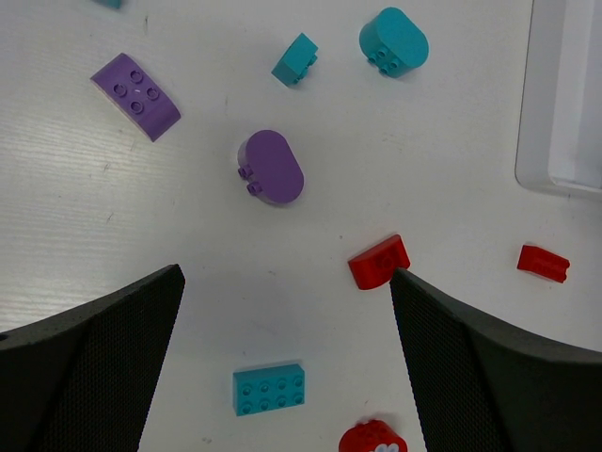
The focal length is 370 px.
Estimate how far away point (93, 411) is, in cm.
8.8
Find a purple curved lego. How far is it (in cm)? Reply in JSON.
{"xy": [135, 95], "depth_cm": 27.0}
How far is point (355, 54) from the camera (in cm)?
35.5
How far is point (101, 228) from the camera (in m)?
0.284
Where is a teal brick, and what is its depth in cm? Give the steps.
Location: (270, 389)
Endpoints: (233, 394), (305, 382)
Span in the image = √((305 - 233)² + (394 - 382)²) = 73 px
True span ≈ 6.5 cm
Depth = focal length · true span / span in the image = 370 · 6.5 / 73 = 32.9 cm
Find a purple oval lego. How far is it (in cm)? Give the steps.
Location: (273, 167)
Endpoints: (251, 136), (287, 203)
Span in the image = √((287 - 251)² + (203 - 136)²) = 76 px
True span ≈ 6.1 cm
Depth = focal length · true span / span in the image = 370 · 6.1 / 76 = 29.7 cm
